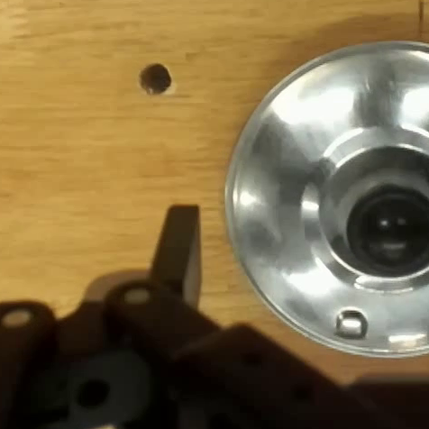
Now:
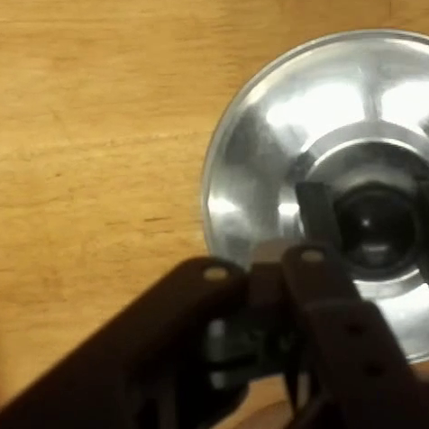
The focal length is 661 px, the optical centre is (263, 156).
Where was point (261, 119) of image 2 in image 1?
moved
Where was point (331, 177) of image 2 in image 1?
moved
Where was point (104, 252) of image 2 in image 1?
out of view
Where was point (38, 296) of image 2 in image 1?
out of view
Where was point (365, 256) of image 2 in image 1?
moved
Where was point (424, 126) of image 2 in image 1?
moved
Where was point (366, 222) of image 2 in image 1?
moved
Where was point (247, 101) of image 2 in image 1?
moved
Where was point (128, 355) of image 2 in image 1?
on the gripper
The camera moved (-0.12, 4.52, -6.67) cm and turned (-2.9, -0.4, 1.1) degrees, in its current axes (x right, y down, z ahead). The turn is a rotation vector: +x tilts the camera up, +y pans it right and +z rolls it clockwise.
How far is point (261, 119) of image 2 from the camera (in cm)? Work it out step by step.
Match in image 1: it moved, so can't triangulate
Estimated depth ≈ 18.0 cm
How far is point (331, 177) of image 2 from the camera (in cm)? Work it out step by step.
Match in image 1: it moved, so can't triangulate
Estimated depth ≈ 17.2 cm
